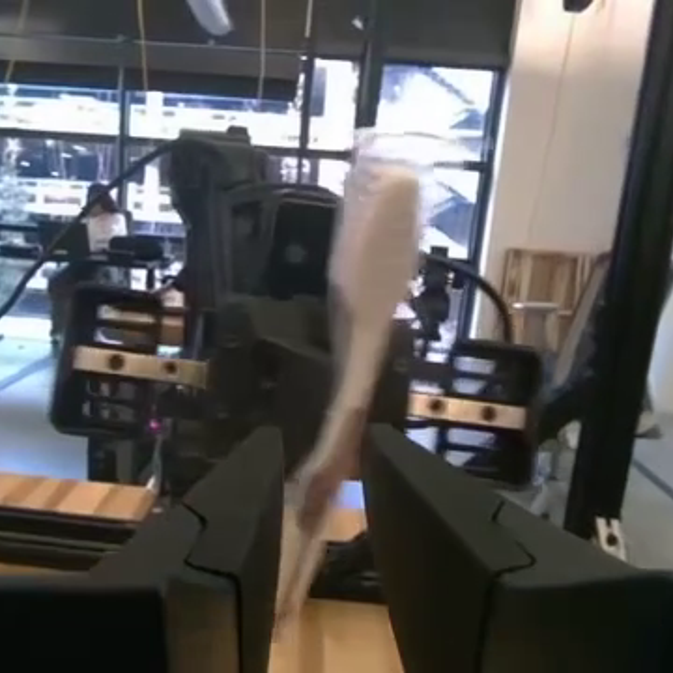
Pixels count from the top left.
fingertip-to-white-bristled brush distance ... 3.5 centimeters.
